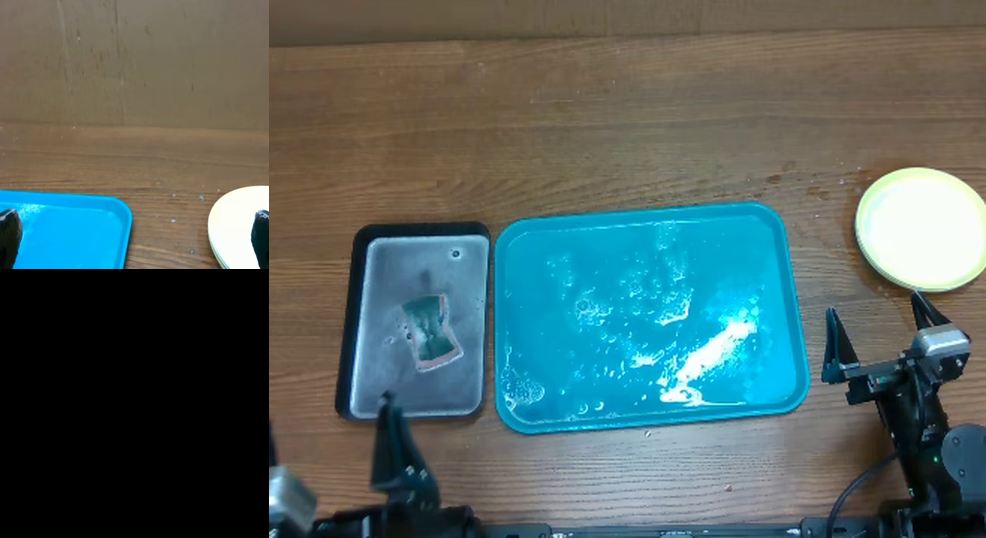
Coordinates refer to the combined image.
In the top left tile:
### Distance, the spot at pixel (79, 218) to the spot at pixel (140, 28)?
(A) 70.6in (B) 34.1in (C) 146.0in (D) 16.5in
D

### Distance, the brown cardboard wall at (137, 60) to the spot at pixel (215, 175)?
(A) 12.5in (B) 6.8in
A

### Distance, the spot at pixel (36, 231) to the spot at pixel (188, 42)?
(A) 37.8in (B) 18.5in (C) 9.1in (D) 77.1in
B

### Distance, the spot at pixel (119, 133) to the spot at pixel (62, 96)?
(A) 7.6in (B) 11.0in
A

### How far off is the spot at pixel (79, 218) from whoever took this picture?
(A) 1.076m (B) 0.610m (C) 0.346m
C

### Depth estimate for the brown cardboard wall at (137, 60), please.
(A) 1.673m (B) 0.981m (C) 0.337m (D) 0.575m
D

